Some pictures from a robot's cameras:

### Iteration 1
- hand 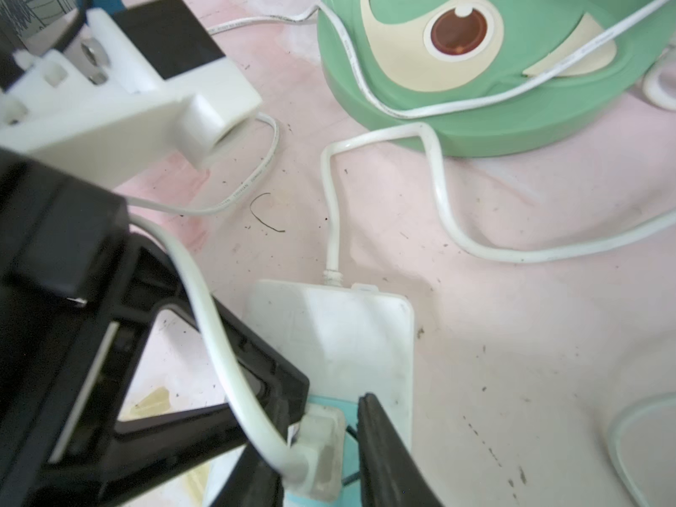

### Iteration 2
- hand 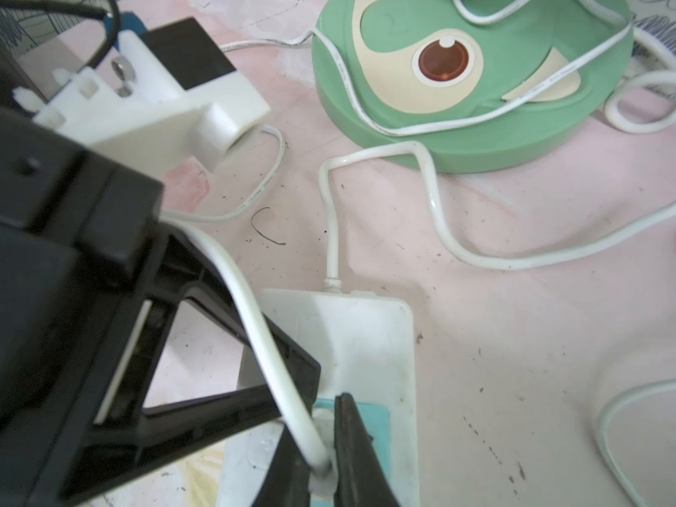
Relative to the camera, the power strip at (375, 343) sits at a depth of 0.129 m.
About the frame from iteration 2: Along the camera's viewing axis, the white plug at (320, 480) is 0.070 m out.
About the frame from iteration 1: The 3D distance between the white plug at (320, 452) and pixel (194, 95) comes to 0.120 m.
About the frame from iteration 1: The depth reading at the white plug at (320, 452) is 0.094 m.
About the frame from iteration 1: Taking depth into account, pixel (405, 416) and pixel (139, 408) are 0.140 m apart.
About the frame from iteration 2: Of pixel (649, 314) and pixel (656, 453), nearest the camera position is pixel (656, 453).
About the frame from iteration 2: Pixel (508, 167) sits 0.191 m from the camera.
